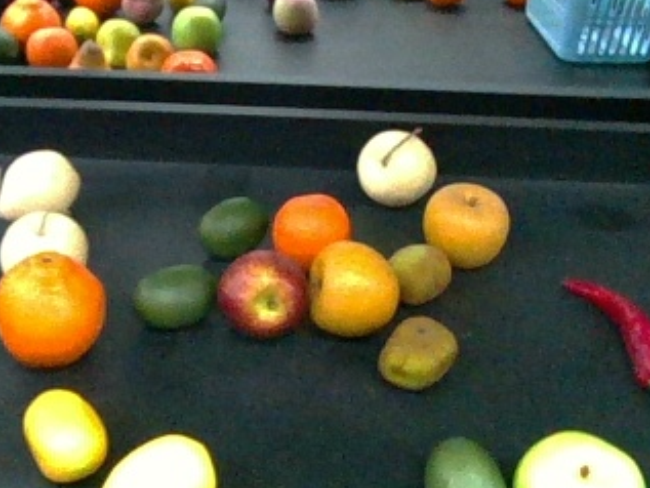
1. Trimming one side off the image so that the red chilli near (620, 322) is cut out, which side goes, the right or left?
right
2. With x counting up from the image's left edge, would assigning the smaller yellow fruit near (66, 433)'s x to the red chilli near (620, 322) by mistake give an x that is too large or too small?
too small
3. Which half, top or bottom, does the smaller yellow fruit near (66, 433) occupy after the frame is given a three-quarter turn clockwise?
bottom
